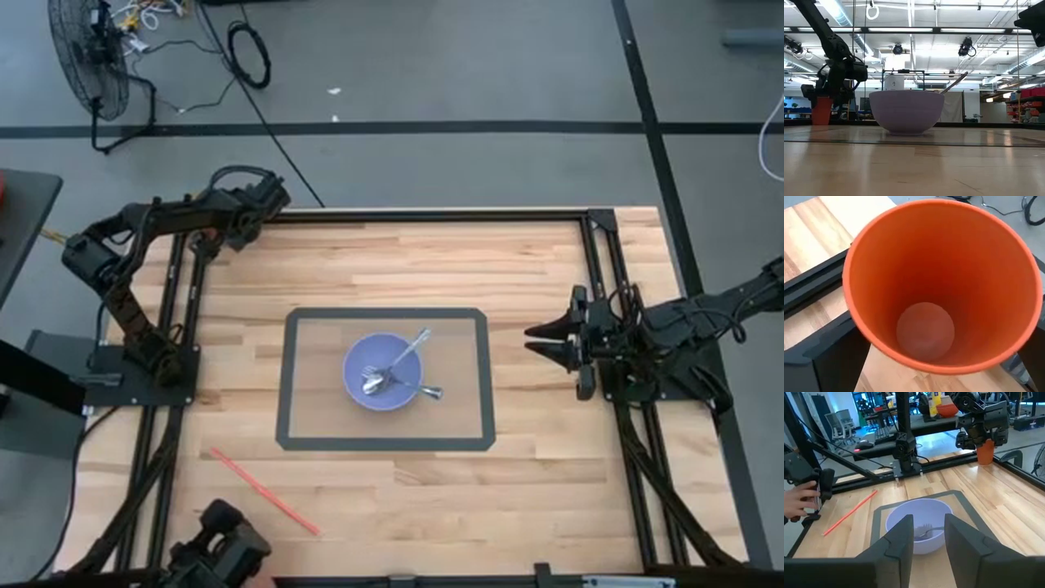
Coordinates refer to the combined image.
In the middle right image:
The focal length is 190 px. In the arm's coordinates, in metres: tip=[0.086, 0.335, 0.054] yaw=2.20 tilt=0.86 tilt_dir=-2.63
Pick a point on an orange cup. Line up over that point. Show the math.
Orange cup: at (942, 281)
Spot straight below the gripper: (930, 342)
Offset right in the image ≈ 0.003 m
Offset up in the image ≈ 0.033 m
Image right, in the arm's axes = (cos(yaw), sin(yaw)) = (cos(2.20), sin(2.20)) = (-0.589, 0.808)
Image up, in the arm's axes = (-sin(yaw), cos(yaw)) = (-0.808, -0.589)
Move = offset right × image right + offset up × image up = 0.003 × (-0.589, 0.808) + 0.033 × (-0.808, -0.589) = (-0.028, -0.017) m
New position = tip + move = (0.086, 0.335) + (-0.028, -0.017) = (0.058, 0.318) m
Distance to move = √((-0.028)² + (-0.017)²) = 0.033 m
Lined up before moving (within 0.02 m)? 0.033 ≥ 0.02, so no
